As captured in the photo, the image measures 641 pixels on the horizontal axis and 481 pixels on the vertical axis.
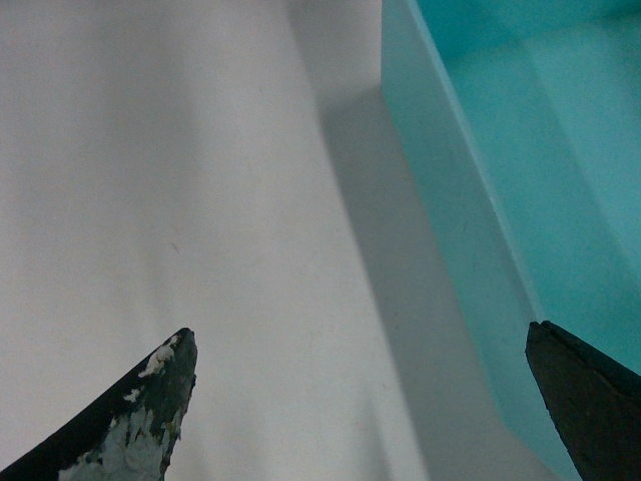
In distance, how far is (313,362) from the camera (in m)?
0.210

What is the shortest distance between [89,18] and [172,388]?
0.296 m

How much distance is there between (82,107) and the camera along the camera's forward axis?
254mm

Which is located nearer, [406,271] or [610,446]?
[610,446]

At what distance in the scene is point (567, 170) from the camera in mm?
245

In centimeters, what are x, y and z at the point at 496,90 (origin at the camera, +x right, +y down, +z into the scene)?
(10.4, -9.9, 25.1)

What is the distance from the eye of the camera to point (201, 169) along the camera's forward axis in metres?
0.243

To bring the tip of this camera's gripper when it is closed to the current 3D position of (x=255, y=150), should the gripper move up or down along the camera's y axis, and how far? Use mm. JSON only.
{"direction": "up", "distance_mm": 83}

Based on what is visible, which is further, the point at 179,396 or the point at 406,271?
the point at 406,271

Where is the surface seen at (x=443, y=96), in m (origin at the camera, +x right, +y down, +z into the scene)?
(0.042, -0.057, 0.150)

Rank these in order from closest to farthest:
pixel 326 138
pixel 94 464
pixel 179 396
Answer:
pixel 94 464 → pixel 179 396 → pixel 326 138

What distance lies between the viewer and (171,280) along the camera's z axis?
0.222 m

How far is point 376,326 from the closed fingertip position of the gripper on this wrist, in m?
0.117

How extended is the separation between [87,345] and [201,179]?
4.31 inches

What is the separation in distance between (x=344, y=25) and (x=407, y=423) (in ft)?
0.825

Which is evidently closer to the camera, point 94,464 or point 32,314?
point 94,464

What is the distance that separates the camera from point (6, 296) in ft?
0.714

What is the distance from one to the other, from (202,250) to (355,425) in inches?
4.90

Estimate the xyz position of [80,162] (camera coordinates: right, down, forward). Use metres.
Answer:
(-0.151, -0.053, 0.243)

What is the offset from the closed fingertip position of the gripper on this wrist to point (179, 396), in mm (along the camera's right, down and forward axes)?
(-41, 9, -12)

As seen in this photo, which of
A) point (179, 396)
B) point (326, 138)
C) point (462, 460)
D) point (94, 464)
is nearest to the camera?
point (94, 464)

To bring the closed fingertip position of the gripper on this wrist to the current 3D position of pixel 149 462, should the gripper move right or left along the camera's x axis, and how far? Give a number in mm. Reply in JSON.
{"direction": "left", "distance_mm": 43}

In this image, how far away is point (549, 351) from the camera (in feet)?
0.307

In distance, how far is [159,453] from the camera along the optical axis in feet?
0.266

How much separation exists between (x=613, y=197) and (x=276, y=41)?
0.769 ft

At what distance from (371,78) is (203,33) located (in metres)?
0.116

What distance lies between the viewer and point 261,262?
0.225 m
